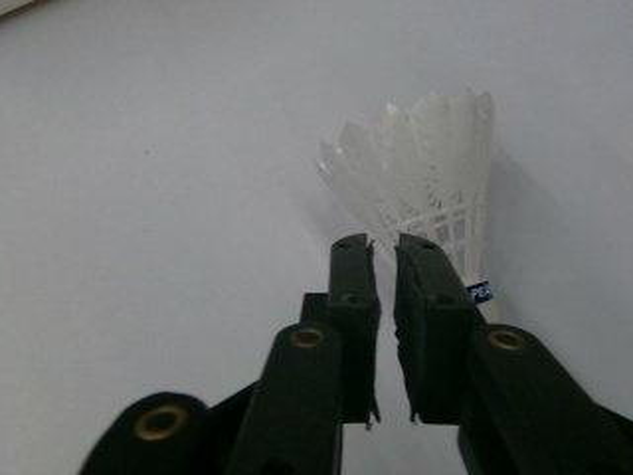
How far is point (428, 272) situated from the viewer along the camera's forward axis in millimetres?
84

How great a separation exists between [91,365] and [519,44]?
0.23 metres

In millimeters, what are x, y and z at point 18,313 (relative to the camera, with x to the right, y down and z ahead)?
(-120, 31, 180)

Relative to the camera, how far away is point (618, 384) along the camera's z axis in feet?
0.45

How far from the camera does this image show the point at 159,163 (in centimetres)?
19.9

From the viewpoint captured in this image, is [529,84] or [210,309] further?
[529,84]

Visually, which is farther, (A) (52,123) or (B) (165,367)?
(A) (52,123)

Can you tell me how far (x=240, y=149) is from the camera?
0.644 feet

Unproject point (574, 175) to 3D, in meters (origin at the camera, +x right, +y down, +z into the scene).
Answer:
(0.106, -0.025, 0.170)

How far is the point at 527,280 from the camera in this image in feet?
0.51

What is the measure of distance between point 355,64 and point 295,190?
0.240 feet

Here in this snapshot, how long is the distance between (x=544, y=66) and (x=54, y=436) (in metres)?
0.25

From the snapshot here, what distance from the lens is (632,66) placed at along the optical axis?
18.6 cm

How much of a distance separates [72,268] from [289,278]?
93mm

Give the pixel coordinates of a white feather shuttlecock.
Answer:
(426, 169)

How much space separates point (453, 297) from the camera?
75 mm

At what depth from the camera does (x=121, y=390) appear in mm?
161

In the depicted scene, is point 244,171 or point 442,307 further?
point 244,171
